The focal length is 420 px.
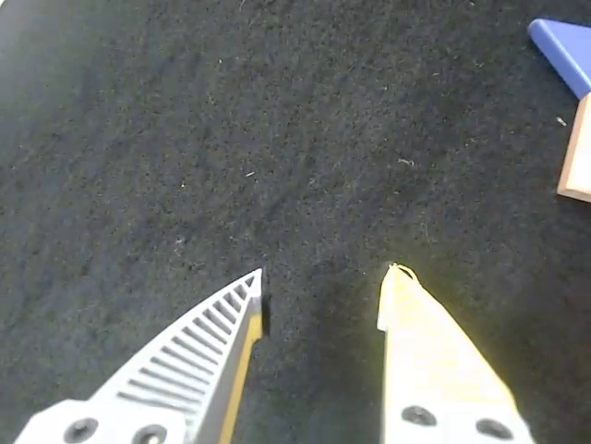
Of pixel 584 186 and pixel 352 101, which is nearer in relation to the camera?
pixel 584 186

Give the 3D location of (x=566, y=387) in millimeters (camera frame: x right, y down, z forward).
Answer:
(87, 53, 130)

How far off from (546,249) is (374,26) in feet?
0.340

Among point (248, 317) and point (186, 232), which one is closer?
point (248, 317)

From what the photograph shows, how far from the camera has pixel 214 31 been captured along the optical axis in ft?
0.589

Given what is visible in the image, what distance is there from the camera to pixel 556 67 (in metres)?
0.147

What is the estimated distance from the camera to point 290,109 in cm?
16.5

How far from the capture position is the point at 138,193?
169 millimetres

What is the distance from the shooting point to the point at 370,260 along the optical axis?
0.148 meters

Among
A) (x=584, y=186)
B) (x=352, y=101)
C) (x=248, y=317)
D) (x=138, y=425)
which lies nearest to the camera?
(x=138, y=425)

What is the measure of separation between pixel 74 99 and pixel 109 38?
32mm

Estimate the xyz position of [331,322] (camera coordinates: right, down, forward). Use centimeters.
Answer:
(1.6, 3.6, 14.5)

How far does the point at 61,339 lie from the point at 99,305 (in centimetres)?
1.9

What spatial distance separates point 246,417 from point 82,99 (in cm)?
14.6

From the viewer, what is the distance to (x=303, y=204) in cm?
15.6

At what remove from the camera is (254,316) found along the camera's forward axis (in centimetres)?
11.4

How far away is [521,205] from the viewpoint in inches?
5.64

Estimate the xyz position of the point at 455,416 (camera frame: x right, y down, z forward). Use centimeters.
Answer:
(3.0, 3.5, 7.4)

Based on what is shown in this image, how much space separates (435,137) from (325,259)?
6.0 cm

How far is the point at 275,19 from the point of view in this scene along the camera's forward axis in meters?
0.175

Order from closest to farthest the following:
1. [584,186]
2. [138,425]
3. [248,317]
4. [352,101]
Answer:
[138,425] < [248,317] < [584,186] < [352,101]

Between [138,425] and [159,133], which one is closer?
[138,425]

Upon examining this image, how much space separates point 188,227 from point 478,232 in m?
0.105
